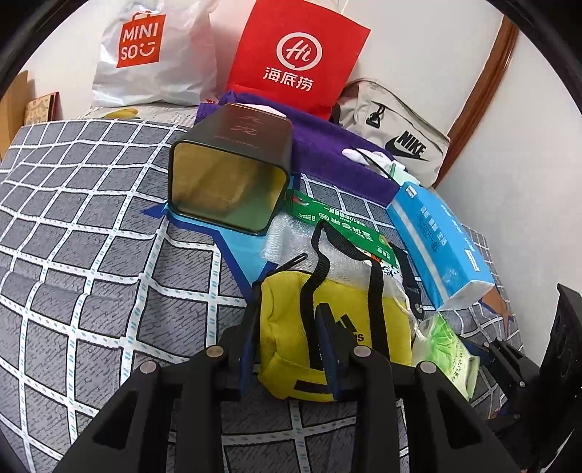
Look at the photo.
Query: Please tell me the depth of pixel (109, 192) as seen from the camera. I need it in centimeters.
Result: Pixel (109, 192) sits about 13.8cm away.
Query: From the viewpoint of this shot, is pixel (366, 253) under 30cm away? Return a boolean.
Result: true
Query: I'm wondering how far pixel (385, 234) is from pixel (403, 93). I need it in centimeters.
Result: Just about 54.2cm.
Query: distance from camera to pixel (385, 234) in centimeters?
Result: 24.7cm.
